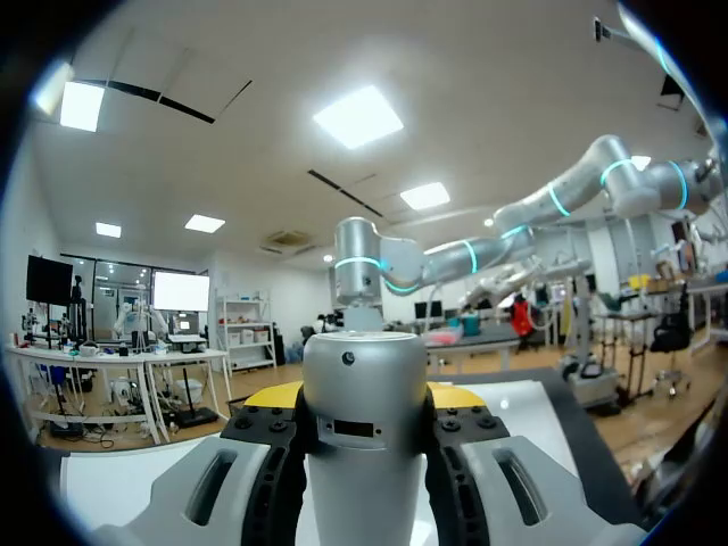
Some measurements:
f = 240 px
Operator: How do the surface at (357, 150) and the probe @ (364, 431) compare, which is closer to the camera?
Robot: The probe @ (364, 431).
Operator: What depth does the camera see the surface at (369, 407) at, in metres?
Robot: Approx. 0.075 m.
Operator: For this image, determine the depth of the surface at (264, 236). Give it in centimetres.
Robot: Approx. 418.3 cm.
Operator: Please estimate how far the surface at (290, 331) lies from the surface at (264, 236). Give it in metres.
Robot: Approx. 2.503 m.
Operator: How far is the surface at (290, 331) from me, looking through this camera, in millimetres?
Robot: Approx. 5577 mm.
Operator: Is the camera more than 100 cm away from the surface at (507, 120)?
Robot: Yes.
